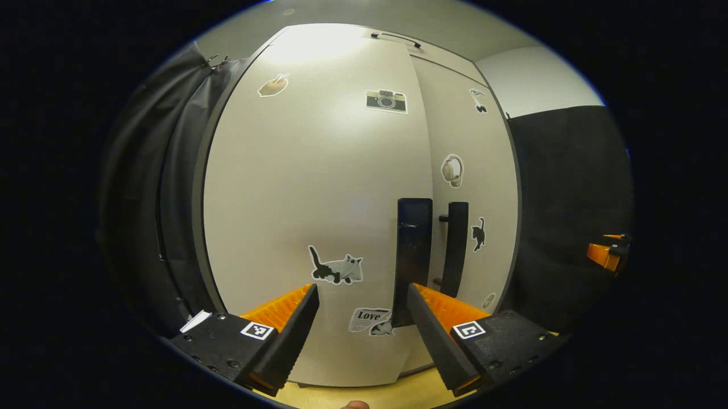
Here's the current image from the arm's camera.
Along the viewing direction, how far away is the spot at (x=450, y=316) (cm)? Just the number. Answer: 8
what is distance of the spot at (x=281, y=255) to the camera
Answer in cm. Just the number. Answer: 15
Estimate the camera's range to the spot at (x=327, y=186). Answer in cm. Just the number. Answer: 16
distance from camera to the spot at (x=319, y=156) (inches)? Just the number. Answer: 6
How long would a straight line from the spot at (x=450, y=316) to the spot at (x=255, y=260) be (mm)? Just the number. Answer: 172
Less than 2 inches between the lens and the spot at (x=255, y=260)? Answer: No.
